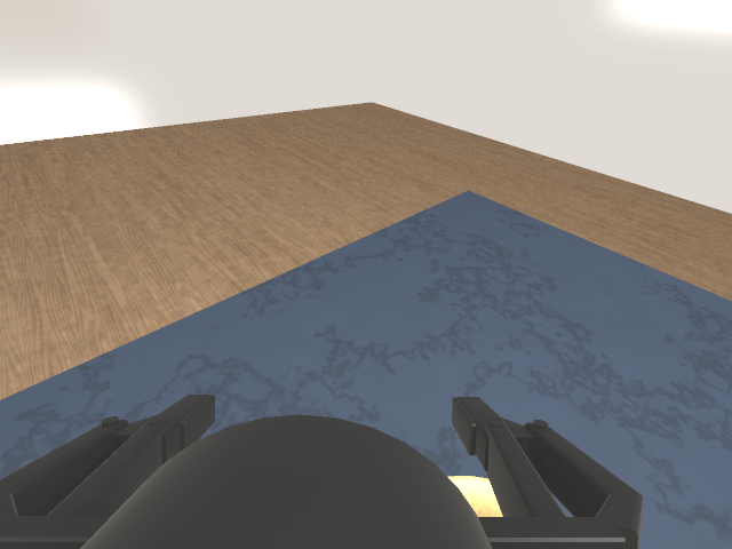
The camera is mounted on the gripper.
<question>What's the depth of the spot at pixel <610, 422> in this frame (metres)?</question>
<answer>0.29</answer>
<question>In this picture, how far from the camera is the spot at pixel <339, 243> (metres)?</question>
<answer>2.16</answer>
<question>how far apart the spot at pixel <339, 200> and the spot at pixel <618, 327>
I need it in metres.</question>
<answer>2.41</answer>
